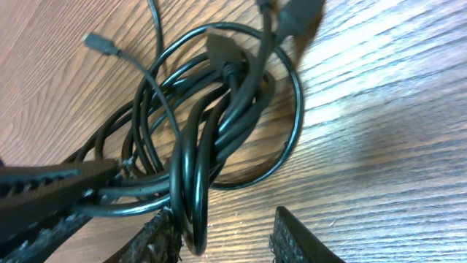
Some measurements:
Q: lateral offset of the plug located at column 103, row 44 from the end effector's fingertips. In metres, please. left: 0.108m
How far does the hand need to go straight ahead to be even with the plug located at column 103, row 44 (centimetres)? 13.6cm
